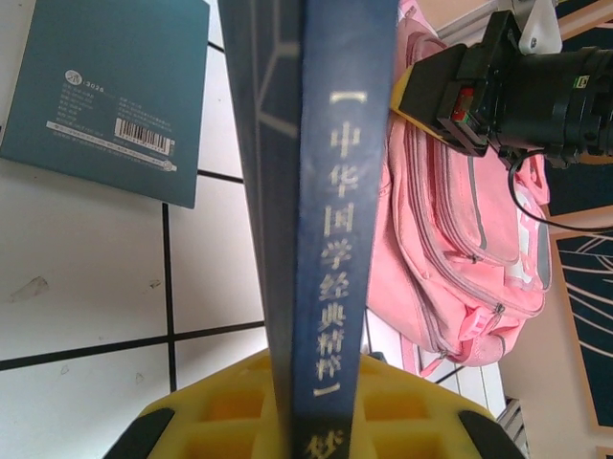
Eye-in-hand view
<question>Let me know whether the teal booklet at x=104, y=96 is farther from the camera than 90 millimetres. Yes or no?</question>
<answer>yes</answer>
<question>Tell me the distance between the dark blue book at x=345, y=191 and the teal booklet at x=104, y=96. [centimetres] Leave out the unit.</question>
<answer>19.3</answer>
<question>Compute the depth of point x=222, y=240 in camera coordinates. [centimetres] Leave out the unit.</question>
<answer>24.6</answer>
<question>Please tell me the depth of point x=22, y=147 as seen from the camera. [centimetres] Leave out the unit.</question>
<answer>15.9</answer>
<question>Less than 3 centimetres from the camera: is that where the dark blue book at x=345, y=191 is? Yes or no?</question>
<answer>no</answer>
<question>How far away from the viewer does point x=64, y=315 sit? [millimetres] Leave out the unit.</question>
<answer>170</answer>
